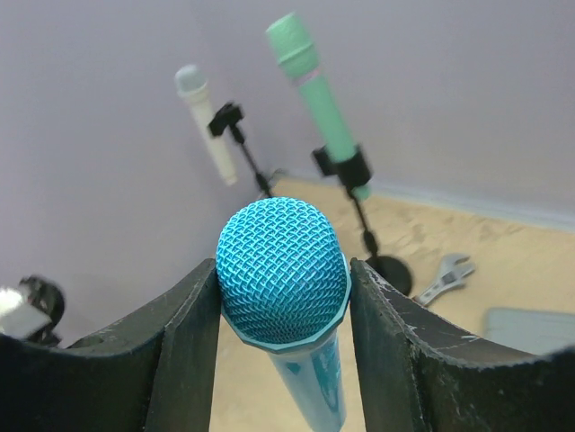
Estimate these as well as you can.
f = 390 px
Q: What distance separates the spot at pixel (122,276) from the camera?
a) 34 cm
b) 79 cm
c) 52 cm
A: b)
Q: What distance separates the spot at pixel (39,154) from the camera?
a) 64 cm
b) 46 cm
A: a)
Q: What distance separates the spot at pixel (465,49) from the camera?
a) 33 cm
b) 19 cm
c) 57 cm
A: c)
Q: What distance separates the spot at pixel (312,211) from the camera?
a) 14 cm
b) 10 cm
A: a)
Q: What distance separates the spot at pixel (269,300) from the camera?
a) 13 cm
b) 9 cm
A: a)
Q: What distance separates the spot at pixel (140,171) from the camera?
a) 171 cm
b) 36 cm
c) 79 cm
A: c)
